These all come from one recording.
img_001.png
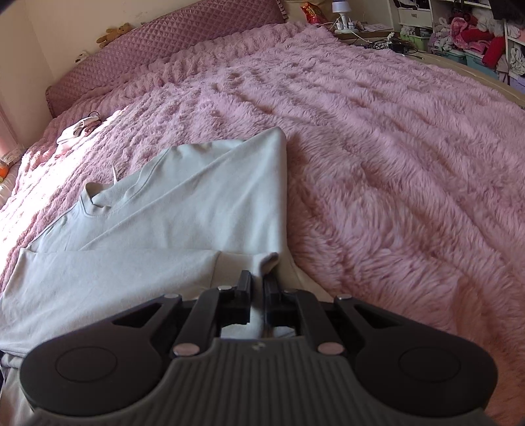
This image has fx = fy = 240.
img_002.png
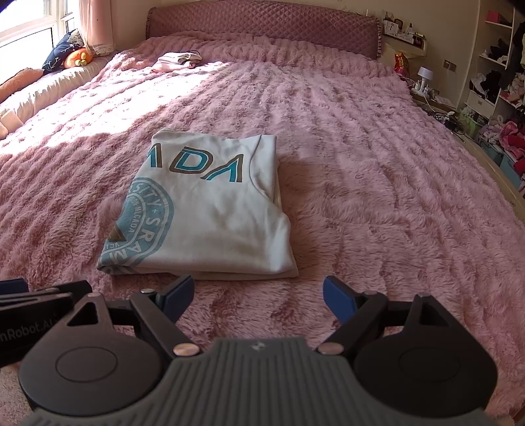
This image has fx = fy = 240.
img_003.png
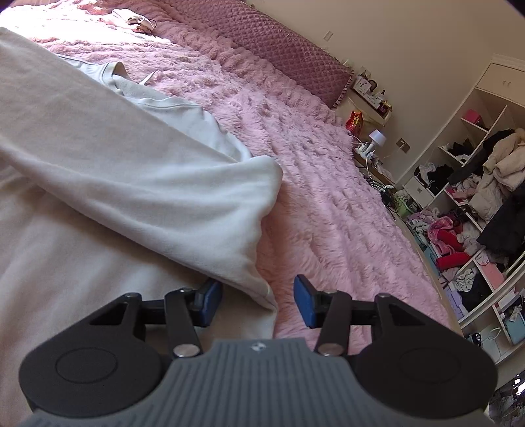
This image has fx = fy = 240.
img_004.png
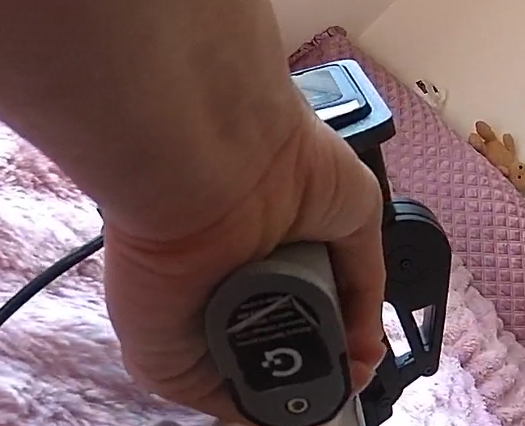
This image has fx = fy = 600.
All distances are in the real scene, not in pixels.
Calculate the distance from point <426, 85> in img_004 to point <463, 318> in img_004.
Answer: 1104 mm
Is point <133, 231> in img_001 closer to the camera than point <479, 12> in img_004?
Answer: yes
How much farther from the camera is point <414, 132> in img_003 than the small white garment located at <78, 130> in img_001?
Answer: 1063 mm
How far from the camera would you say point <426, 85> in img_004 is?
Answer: 2261 mm
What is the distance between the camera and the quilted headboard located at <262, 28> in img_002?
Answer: 1499 mm
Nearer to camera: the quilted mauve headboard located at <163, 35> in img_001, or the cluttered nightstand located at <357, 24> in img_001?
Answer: the cluttered nightstand
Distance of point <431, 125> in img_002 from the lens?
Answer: 754 mm
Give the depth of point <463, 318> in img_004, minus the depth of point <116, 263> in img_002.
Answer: 1235 mm
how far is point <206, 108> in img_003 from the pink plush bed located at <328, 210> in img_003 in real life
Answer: 272 mm
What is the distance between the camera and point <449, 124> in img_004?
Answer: 2207 mm
